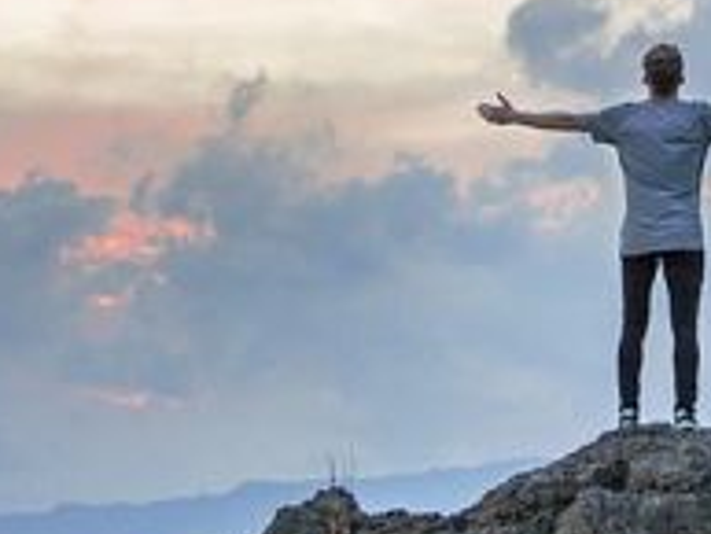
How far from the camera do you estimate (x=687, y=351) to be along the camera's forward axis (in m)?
21.4

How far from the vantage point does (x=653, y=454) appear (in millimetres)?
19125

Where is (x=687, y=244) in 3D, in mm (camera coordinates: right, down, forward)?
(2270, -154, 21341)

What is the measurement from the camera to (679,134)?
69.1ft

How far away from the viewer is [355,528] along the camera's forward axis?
20.1m

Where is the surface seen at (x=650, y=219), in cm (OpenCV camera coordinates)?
(201, -33, 2132)

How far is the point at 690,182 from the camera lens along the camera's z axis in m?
21.3

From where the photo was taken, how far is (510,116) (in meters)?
21.5

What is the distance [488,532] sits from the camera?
1875 cm

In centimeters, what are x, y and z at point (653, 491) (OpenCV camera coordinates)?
(178, 134, 1856)

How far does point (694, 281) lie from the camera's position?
70.3 ft

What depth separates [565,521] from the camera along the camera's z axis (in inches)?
727
